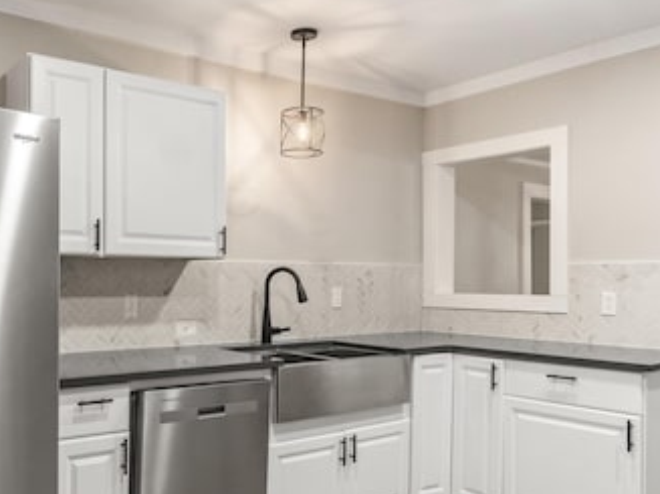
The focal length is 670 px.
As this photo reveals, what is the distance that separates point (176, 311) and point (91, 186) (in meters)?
0.89

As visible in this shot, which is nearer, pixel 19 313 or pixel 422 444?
pixel 19 313

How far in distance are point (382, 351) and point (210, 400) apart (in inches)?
47.3

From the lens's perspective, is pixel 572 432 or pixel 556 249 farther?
pixel 556 249

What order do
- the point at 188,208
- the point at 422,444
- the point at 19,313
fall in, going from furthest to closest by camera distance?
the point at 422,444, the point at 188,208, the point at 19,313

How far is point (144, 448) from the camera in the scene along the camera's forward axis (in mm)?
2339

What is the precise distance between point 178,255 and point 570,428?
192 centimetres

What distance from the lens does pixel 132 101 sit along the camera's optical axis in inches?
109

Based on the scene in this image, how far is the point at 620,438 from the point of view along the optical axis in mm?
3071

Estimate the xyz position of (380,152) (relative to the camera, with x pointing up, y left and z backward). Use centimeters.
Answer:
(61, -29, -443)

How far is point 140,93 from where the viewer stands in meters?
2.80

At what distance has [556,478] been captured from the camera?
3.28 m

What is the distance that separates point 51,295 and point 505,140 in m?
3.05

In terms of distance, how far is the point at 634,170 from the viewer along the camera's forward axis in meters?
3.75

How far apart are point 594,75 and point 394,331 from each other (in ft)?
5.99

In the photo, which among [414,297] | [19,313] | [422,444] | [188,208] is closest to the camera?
[19,313]

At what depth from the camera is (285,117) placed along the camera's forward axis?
3.52 metres

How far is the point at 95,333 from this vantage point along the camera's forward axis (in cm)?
295

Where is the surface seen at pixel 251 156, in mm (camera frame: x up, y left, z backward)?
(503, 450, -3706)

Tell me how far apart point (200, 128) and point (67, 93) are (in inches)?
25.1

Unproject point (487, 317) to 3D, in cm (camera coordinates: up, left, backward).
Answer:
(-43, -92, -429)

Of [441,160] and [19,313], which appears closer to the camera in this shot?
[19,313]

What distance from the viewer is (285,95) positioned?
154 inches
